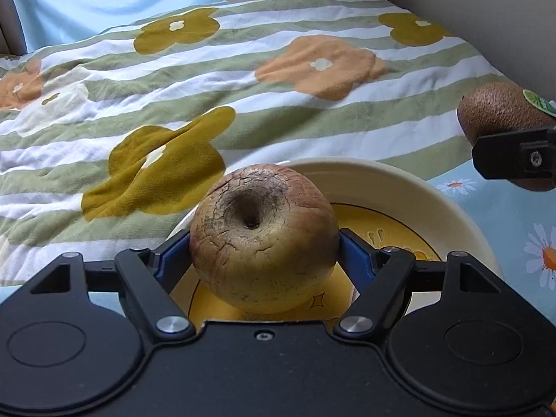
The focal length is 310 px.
> Can you estimate how wide the wrinkled brownish apple actually is?
1) 4.3cm
2) 6.5cm
2
> Distance, the kiwi at (498, 117) to the cream bowl at (428, 192)?
1) 8.3cm
2) 13.9cm
3) 39.4cm
4) 23.4cm
1
> Compute the depth of the wrinkled brownish apple in camera coordinates.
1) 6.2cm
2) 11.9cm
3) 3.2cm
4) 1.6cm
2
> From where this photo was taken, how far away is the kiwi?
1) 5.0cm
2) 10.1cm
2
> Okay, the cream bowl versus the striped flowered quilt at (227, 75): which one's closer to the camera?
1) the cream bowl
2) the striped flowered quilt
1
